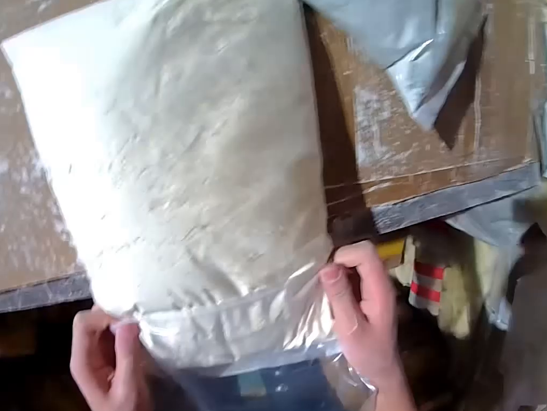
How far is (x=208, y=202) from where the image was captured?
0.634ft

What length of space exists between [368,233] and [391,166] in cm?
7.3

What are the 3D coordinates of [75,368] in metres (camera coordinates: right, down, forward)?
(-0.154, 0.127, 0.204)

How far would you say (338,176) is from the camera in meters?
0.294

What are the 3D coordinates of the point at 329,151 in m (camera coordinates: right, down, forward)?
(0.048, -0.046, 0.282)

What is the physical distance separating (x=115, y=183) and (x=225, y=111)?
3.04 inches

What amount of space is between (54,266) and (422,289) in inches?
40.68

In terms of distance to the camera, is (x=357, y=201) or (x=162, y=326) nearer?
(x=162, y=326)

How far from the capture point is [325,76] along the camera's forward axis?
0.260 m

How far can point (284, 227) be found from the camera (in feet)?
0.730

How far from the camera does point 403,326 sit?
105.4cm

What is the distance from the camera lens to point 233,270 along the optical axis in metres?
0.209

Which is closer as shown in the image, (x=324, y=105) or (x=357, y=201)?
(x=324, y=105)

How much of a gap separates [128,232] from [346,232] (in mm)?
214

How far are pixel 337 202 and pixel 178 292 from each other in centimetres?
17.0

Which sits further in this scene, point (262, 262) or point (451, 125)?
point (451, 125)

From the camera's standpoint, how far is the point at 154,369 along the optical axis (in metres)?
0.239

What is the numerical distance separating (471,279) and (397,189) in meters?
0.649

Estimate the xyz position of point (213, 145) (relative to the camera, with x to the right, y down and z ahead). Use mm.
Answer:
(-35, -36, 192)

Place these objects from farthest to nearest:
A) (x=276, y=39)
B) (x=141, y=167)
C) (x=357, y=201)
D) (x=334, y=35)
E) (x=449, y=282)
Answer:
(x=449, y=282) → (x=357, y=201) → (x=334, y=35) → (x=276, y=39) → (x=141, y=167)

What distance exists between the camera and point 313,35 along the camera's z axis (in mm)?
244

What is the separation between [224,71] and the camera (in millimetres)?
190

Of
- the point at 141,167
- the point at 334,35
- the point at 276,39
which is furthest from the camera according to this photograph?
the point at 334,35
